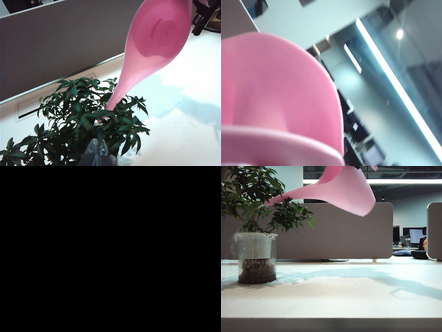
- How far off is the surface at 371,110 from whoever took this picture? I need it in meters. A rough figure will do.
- 4.0m
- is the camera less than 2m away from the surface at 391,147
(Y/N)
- N
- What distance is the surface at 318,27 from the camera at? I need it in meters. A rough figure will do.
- 2.2m
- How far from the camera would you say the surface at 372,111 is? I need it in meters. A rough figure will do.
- 4.0m
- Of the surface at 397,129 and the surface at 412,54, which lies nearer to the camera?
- the surface at 412,54
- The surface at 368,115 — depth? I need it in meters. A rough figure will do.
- 4.0m
